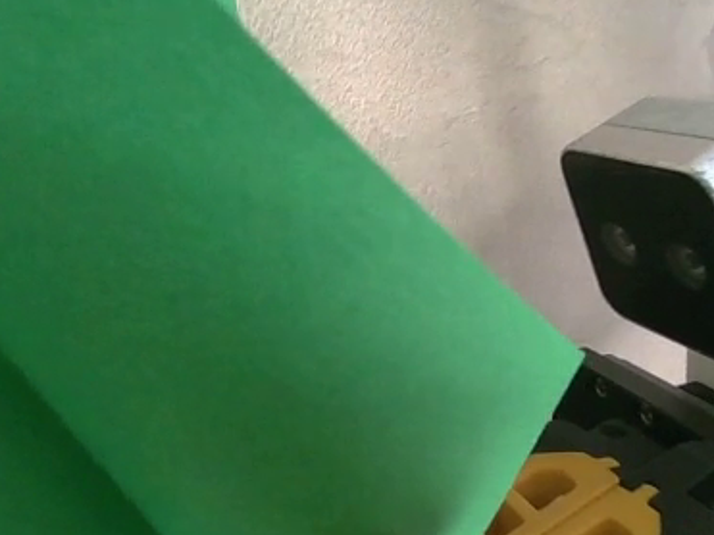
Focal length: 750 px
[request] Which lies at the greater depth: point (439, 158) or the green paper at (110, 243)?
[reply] point (439, 158)
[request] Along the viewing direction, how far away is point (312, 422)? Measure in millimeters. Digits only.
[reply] 79
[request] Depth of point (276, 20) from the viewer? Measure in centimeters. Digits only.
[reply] 11
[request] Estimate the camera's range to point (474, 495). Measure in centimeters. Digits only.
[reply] 9
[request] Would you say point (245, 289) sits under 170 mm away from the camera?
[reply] yes
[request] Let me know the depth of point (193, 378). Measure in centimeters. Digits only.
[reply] 8
